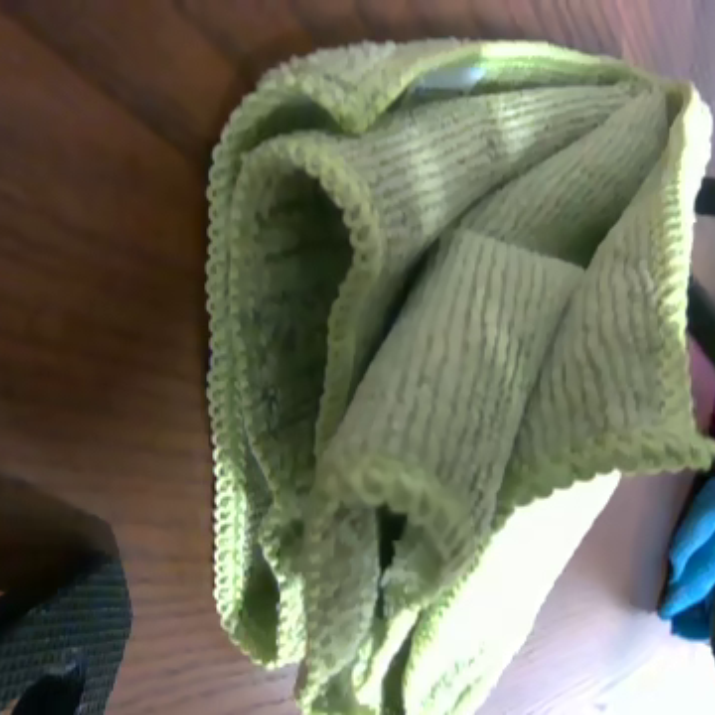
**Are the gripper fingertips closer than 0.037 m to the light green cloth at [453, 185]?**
no

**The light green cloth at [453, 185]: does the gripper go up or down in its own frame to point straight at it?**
up

